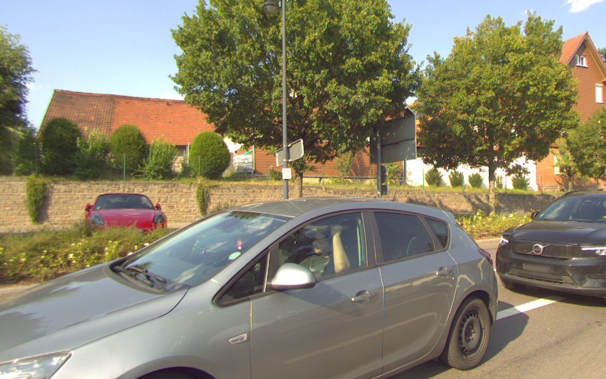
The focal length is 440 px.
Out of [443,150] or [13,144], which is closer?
[443,150]

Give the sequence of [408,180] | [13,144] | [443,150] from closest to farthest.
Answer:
1. [443,150]
2. [13,144]
3. [408,180]

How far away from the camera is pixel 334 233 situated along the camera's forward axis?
3268mm

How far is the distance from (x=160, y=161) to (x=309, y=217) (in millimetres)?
20744

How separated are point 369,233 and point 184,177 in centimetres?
2103

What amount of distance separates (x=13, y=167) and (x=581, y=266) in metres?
22.6

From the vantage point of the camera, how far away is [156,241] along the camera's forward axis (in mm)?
3673

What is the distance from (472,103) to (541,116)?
310 cm

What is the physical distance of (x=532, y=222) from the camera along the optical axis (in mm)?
6470

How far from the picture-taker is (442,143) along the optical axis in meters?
17.8

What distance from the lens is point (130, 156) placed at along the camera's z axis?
866 inches

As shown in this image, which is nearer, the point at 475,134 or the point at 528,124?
the point at 528,124

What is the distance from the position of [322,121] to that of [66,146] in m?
13.2

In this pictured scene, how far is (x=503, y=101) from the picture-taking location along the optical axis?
19.2m

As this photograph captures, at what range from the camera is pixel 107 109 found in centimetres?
4083

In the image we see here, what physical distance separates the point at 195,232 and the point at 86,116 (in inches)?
1560

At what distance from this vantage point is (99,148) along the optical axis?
21921 mm

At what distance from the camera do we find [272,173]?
86.1 feet

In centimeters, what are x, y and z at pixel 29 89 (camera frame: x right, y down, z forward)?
(-1346, -475, 2331)

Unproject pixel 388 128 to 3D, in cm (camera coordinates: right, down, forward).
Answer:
(274, -188, 1380)

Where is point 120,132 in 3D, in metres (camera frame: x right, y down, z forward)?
(-8.65, -2.63, 22.08)

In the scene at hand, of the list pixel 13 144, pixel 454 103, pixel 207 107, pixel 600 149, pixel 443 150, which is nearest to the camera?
pixel 207 107

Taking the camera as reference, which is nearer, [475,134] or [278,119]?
[278,119]
